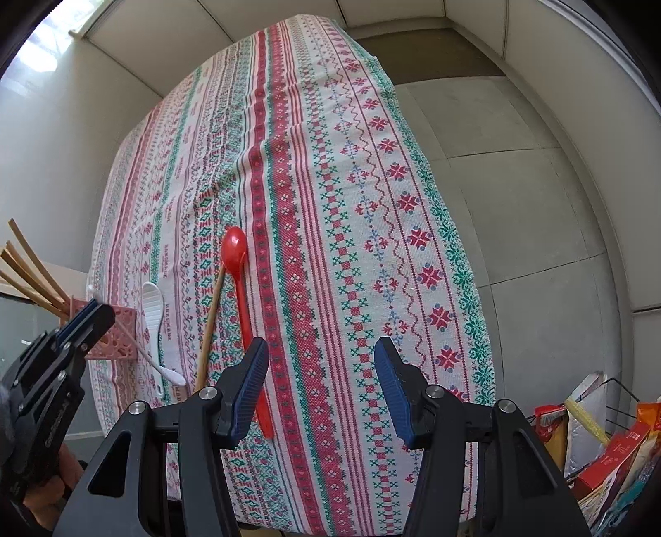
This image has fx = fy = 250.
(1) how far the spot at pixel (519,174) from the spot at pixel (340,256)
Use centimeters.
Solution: 54.4
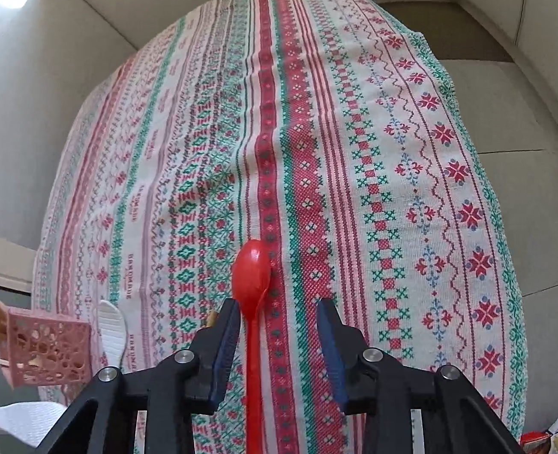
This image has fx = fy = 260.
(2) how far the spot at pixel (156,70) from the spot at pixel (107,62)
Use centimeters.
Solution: 61.1
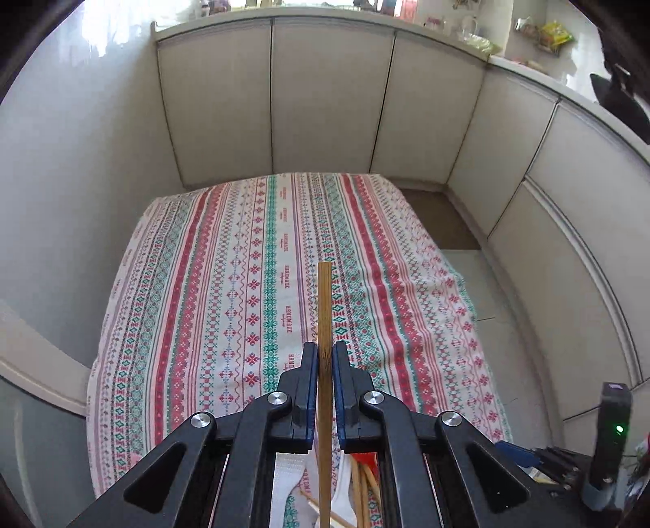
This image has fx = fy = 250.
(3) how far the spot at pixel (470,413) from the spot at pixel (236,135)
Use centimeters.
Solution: 102.7
